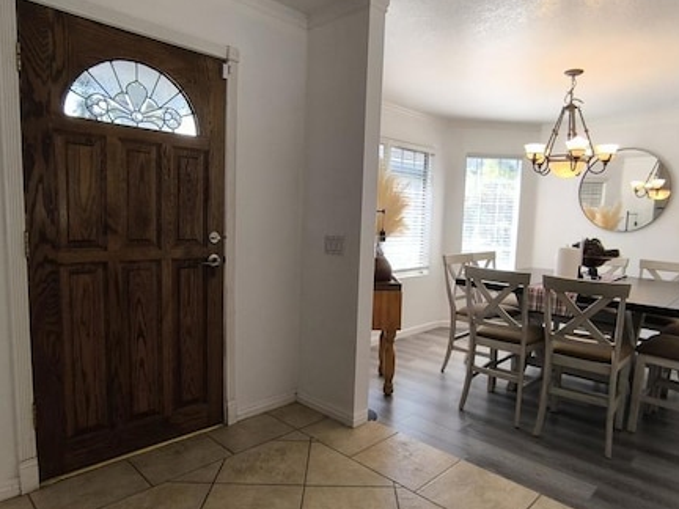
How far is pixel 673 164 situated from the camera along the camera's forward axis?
14.7 feet

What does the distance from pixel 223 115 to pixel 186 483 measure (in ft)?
6.30

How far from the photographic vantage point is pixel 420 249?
532 centimetres

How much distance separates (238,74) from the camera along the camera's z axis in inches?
104

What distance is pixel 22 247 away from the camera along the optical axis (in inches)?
78.3

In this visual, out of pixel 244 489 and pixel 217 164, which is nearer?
pixel 244 489

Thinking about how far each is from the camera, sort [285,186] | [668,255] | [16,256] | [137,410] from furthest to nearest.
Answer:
1. [668,255]
2. [285,186]
3. [137,410]
4. [16,256]

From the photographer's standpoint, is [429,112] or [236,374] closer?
[236,374]

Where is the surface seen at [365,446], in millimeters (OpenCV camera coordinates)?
(151, 1088, 2509)

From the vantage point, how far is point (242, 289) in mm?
2757

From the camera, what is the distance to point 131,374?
2.36 metres

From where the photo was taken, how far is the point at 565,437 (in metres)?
2.70

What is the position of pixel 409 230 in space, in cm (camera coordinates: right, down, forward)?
(81, -27, 514)

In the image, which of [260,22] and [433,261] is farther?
[433,261]

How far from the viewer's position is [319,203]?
2.89m

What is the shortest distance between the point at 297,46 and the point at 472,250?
141 inches

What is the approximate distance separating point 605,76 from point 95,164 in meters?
3.73

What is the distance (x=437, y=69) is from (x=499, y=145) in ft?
7.04

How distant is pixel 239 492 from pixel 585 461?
1.87 metres

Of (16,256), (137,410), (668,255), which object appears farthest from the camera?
(668,255)

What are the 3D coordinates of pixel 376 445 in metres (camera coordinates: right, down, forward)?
(0.22, 1.09, 2.53)

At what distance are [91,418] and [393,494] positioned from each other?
1.50 metres

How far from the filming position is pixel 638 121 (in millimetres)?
4714
